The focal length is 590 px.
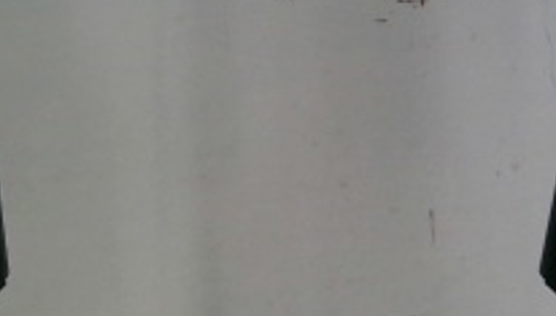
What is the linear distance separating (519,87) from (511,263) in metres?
0.075

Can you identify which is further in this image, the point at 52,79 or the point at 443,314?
the point at 443,314

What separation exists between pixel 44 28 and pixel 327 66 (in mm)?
118

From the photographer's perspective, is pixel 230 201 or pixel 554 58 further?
pixel 554 58

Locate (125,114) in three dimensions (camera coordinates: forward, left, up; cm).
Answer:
(23.3, 6.2, 1.8)

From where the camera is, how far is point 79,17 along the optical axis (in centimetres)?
23.1

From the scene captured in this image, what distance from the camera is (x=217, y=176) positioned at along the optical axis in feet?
0.786

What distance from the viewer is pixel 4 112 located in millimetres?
225

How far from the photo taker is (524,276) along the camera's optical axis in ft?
0.857

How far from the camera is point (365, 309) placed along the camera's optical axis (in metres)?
0.249

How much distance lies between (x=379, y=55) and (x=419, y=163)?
0.049 m

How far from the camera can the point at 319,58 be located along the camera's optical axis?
24.8 centimetres

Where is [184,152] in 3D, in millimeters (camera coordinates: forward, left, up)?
(237, 39, 2)

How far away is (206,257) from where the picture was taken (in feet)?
0.781

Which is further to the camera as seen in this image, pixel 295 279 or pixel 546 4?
pixel 546 4

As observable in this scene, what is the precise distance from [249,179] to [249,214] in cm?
1.4

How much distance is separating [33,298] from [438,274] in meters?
0.166

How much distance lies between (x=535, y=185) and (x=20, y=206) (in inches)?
8.48

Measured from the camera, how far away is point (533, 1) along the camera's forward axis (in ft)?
0.869

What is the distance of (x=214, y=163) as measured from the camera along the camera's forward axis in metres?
0.239

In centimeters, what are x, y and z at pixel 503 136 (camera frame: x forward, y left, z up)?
(26.1, -9.5, 1.0)
